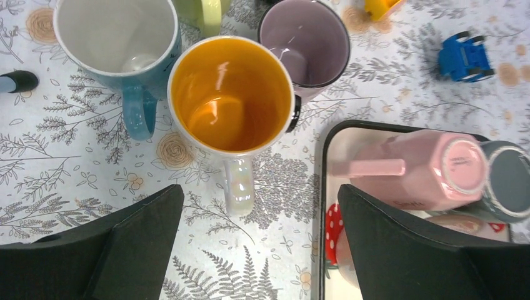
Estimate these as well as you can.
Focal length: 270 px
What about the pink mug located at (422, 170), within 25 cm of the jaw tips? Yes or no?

yes

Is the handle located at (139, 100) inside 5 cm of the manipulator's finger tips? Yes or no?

no

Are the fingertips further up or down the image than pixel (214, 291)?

up

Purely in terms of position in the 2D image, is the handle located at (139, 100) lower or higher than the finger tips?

higher

